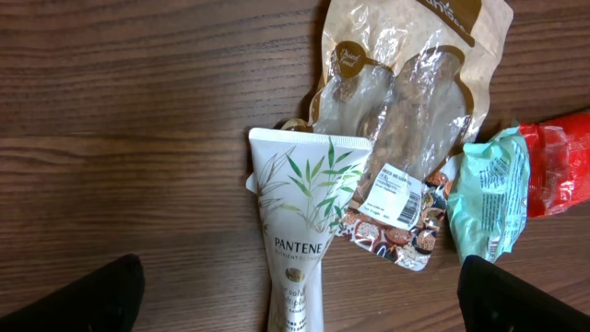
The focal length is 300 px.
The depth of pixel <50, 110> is 18.4 centimeters.
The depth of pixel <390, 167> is 21.4 centimeters.
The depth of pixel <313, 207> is 20.1 centimeters.
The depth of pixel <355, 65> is 20.2 centimeters.
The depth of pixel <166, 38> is 19.2 centimeters.
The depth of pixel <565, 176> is 25.4 centimeters.
